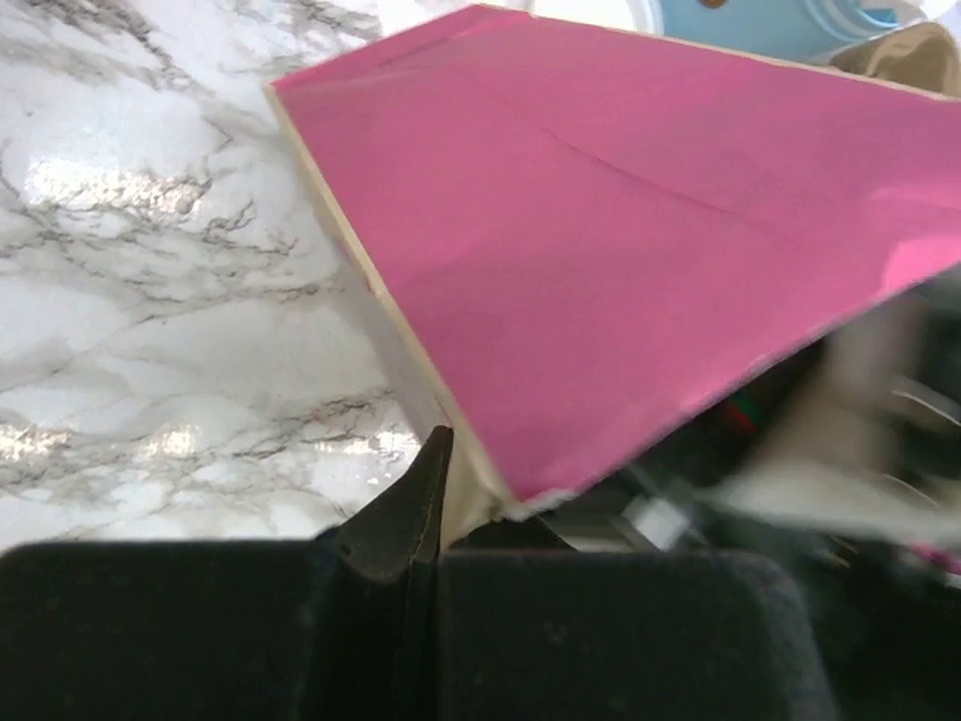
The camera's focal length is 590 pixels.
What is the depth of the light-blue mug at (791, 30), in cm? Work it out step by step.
Actual size ≈ 13.3 cm
Opposite edges: (664, 30), (891, 30)
Apparent size = 891 - 664 = 227 px
Distance = focal length · actual size / apparent size = 590 · 13.3 / 227 = 34.6 cm
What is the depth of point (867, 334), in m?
0.134
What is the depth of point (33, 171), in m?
0.295
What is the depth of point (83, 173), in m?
0.303
